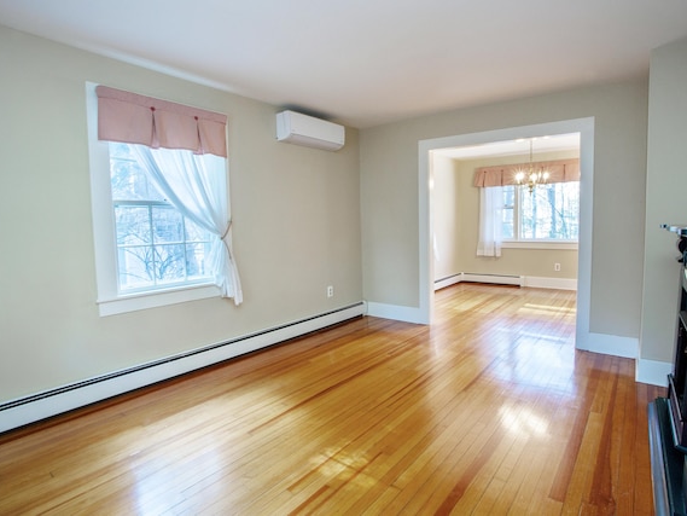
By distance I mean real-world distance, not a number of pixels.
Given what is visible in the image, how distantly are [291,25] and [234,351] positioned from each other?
8.75ft

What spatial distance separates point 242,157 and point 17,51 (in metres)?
1.61

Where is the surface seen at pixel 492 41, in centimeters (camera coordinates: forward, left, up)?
(251, -98, 143)

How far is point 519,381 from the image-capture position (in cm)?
288

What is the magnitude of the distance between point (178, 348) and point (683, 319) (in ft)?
11.0

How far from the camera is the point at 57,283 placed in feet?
8.38

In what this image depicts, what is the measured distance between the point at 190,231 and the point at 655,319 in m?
3.67

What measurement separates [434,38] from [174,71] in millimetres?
1969

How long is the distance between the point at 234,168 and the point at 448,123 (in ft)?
7.65

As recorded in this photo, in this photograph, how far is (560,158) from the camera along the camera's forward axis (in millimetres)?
6272

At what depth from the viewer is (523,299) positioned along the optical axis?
19.1 feet

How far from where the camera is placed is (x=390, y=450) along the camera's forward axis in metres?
2.07

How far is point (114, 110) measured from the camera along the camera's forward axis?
2707mm

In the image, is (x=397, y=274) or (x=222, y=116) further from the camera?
(x=397, y=274)

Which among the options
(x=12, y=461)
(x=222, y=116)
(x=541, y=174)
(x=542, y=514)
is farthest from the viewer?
(x=541, y=174)

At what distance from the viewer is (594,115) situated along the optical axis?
11.0 ft

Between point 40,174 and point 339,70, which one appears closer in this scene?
point 40,174

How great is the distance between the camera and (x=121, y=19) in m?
2.24

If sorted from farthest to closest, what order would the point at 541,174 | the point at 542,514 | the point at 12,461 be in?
1. the point at 541,174
2. the point at 12,461
3. the point at 542,514

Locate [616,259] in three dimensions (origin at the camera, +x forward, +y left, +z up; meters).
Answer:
(3.33, -2.43, -0.01)

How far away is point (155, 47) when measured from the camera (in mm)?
2604

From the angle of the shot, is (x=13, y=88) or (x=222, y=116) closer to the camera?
(x=13, y=88)

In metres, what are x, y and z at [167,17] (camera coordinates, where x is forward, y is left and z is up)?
(2.21, 0.99, 1.36)
